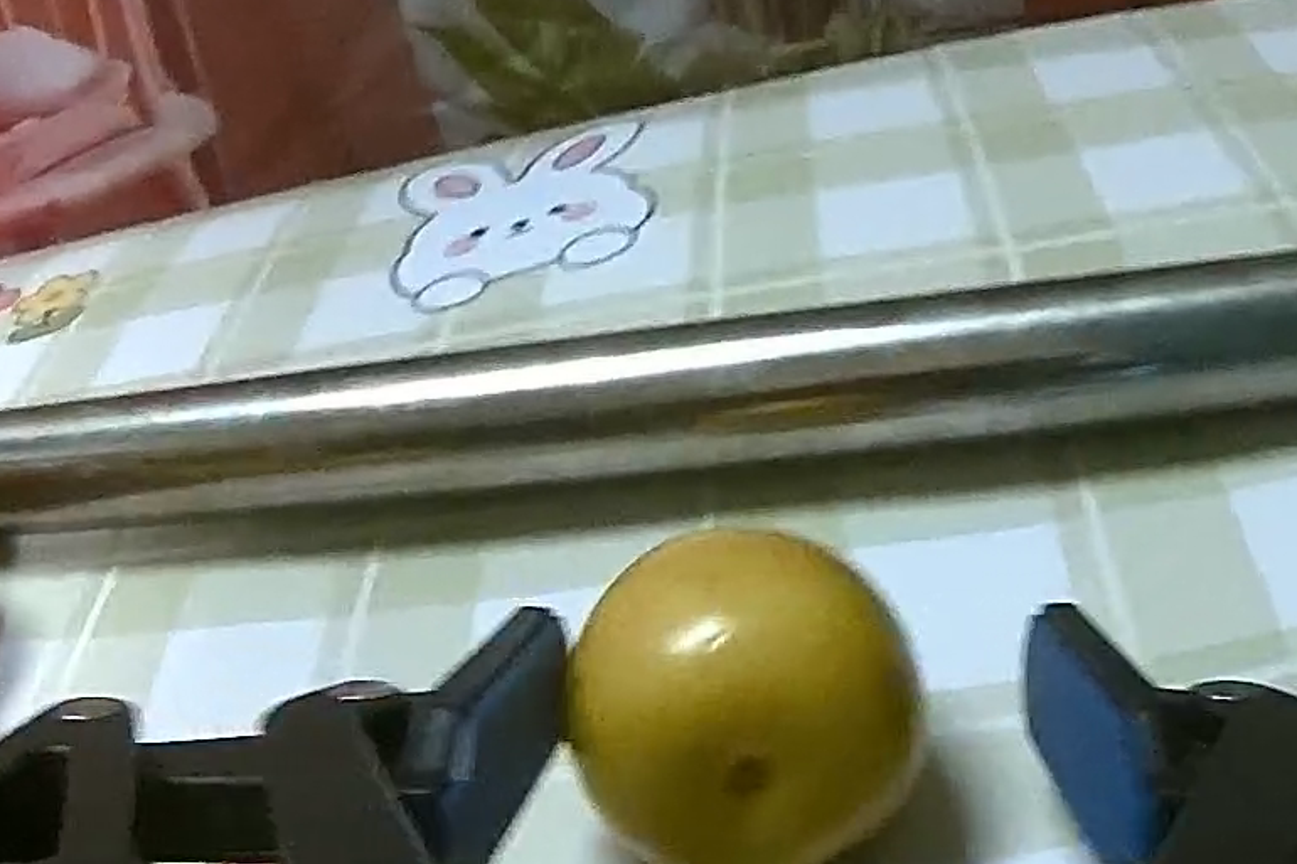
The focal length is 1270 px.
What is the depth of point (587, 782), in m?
0.15
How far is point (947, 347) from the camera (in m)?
0.21
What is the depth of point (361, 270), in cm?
32.3
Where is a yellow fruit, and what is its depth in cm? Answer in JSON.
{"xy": [738, 684], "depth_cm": 14.1}
